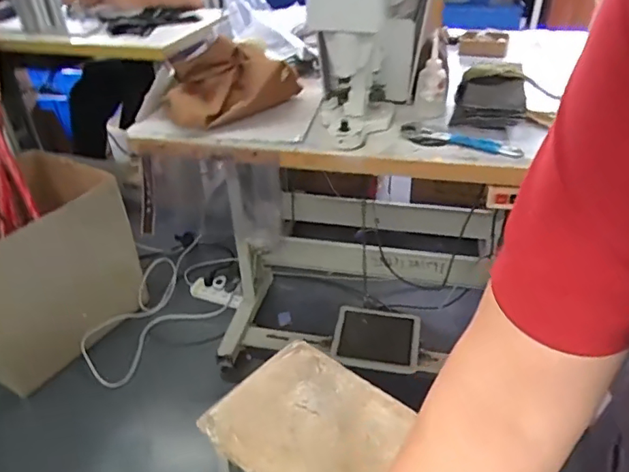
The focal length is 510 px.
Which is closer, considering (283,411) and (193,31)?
(283,411)

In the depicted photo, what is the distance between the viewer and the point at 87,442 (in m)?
1.390

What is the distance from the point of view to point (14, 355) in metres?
1.434

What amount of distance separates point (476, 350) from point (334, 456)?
548mm

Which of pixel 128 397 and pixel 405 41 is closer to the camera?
pixel 405 41

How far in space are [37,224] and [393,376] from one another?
1.019m

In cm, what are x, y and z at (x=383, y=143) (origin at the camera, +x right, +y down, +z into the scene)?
(13.8, -18.5, 103.1)

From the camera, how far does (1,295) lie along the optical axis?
4.304 feet

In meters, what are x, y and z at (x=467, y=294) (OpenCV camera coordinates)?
(0.469, 0.179, 1.581)

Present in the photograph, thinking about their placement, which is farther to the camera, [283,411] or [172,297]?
[172,297]

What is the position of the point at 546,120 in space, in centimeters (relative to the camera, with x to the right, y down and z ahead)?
(51.1, -25.5, 113.6)

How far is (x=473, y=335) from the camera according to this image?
313 mm

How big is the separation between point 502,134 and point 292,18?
0.888m

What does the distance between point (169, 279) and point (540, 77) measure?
132.7cm

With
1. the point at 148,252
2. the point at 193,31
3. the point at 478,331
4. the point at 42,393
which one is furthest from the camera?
the point at 148,252

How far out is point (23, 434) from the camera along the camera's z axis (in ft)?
4.378

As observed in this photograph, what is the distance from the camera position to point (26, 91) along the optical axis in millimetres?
2077

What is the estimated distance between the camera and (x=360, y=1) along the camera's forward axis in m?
0.908

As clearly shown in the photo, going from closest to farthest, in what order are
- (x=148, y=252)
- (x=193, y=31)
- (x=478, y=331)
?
(x=478, y=331), (x=193, y=31), (x=148, y=252)

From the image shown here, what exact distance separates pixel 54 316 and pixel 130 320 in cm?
23.6

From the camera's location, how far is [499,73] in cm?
111.1

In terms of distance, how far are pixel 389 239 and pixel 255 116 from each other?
0.648 metres

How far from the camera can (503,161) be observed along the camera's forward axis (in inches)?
37.67
